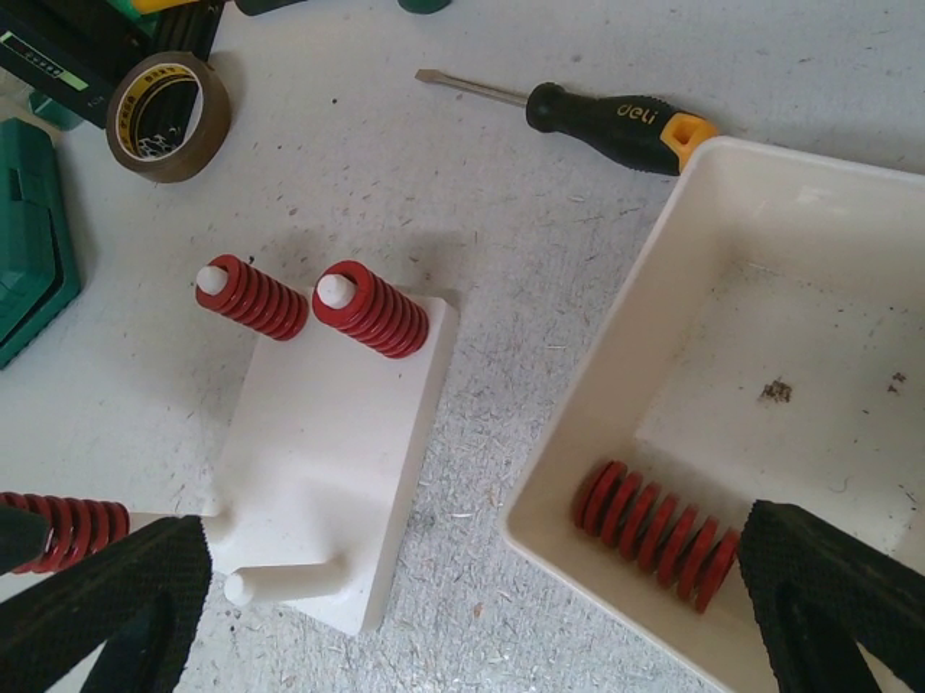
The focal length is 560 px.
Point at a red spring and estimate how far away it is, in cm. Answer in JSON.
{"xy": [617, 511], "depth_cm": 19.7}
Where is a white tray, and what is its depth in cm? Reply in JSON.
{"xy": [778, 267], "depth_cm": 22.1}
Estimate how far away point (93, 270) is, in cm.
45.7
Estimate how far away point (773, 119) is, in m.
0.24
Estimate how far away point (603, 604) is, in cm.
14.8
